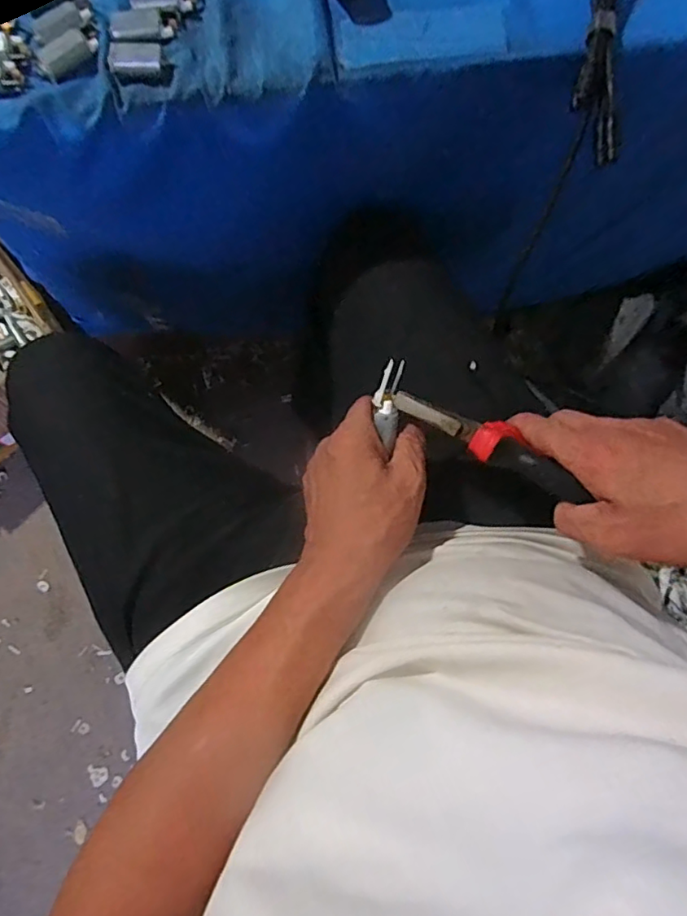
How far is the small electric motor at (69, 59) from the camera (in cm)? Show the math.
Edges: (42, 73), (96, 39)
Real size ≈ 4.3 cm
Apparent size = √((96 - 42)² + (73 - 39)²) = 64 px
Focal length ≈ 550 px
Distance = focal length × real size / apparent size = 550 × 4.3 / 64 = 37.0 cm
